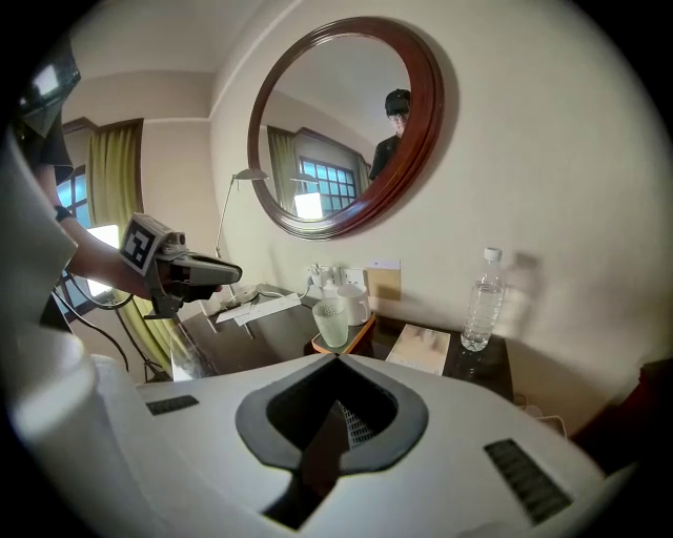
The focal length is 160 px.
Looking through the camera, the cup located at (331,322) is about 0.330 metres away.
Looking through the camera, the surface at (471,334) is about 0.266 metres away.
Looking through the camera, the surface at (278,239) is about 0.691 metres away.
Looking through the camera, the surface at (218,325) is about 0.522 metres away.
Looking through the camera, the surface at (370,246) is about 0.429 metres away.
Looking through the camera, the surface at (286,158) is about 0.505 metres away.
